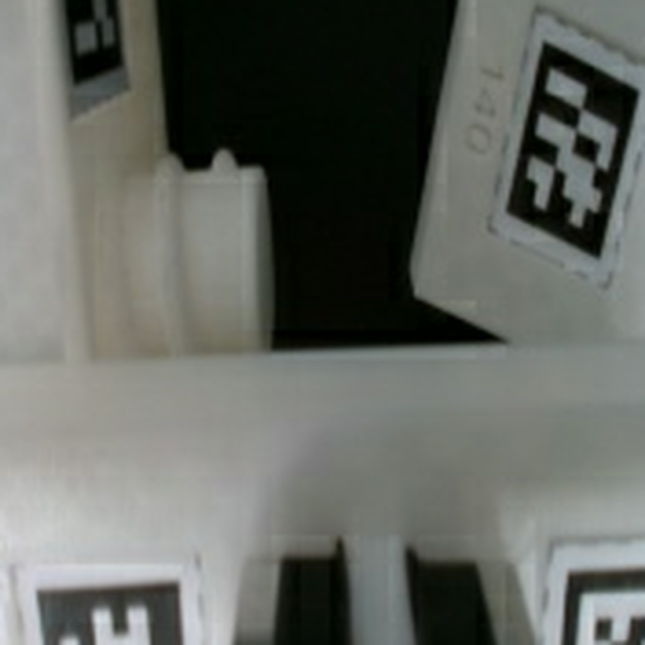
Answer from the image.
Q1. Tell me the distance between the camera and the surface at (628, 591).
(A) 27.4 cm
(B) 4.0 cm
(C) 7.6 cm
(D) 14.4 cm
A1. (C) 7.6 cm

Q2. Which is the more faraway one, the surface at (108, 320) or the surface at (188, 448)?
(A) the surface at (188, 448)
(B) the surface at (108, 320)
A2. (B) the surface at (108, 320)

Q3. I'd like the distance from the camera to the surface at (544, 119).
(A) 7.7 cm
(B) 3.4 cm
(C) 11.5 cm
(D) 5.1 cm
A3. (C) 11.5 cm

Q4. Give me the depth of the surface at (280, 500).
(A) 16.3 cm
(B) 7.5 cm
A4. (B) 7.5 cm

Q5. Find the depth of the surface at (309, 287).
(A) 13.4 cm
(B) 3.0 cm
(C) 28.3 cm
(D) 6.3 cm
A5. (A) 13.4 cm

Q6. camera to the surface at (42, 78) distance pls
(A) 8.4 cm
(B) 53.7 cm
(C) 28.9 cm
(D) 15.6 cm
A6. (A) 8.4 cm

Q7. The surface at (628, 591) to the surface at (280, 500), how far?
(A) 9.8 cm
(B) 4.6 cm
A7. (B) 4.6 cm

